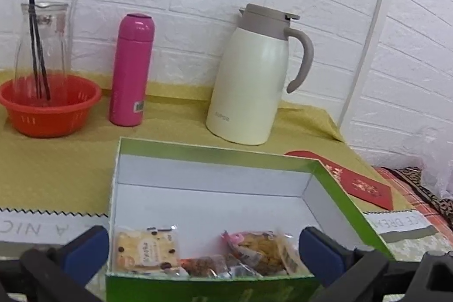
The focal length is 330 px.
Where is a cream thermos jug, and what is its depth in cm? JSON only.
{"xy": [255, 74], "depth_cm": 55.8}
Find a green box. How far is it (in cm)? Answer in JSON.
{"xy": [212, 294], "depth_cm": 23.2}
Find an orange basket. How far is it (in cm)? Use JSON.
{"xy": [48, 112], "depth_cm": 42.1}
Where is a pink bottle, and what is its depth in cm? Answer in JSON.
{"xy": [132, 68], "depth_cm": 52.5}
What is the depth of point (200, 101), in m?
0.666
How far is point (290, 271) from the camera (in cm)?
27.3
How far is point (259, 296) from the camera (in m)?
0.245
